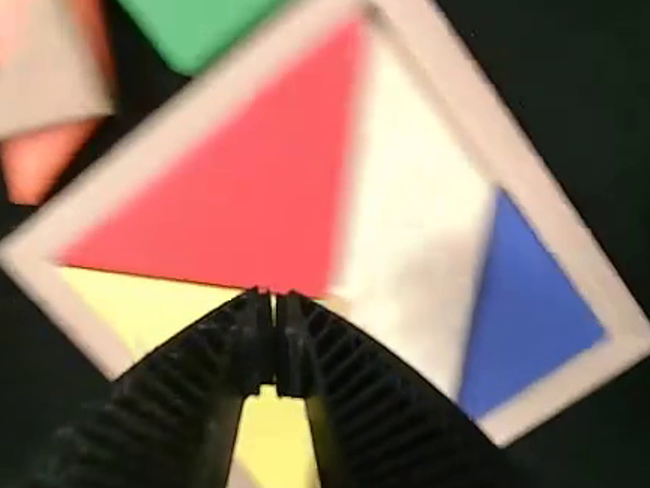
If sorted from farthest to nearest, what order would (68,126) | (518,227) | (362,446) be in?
(518,227)
(68,126)
(362,446)

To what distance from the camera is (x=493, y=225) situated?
17.9cm

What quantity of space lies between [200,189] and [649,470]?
0.512 feet

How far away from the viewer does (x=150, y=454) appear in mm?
90

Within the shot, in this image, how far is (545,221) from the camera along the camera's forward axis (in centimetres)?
17.5

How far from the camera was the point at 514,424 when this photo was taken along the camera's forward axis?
0.639 ft

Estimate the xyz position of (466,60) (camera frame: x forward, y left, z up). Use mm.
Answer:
(159, -33, 43)

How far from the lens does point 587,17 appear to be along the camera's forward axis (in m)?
0.165

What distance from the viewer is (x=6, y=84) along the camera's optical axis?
5.74 inches

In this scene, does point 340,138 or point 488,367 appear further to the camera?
point 488,367

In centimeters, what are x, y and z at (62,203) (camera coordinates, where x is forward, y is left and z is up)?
(16.9, 6.5, 1.0)

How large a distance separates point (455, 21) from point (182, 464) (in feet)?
0.402

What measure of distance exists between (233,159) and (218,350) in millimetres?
65

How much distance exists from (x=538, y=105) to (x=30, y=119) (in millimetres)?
121

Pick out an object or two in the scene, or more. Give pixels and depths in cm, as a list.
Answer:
- square wooden tray (493, 140): 16.7 cm
- red triangle (237, 191): 16.8 cm

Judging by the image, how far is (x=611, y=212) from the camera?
7.12 inches

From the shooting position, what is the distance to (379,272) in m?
0.184

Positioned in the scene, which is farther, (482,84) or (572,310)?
(572,310)
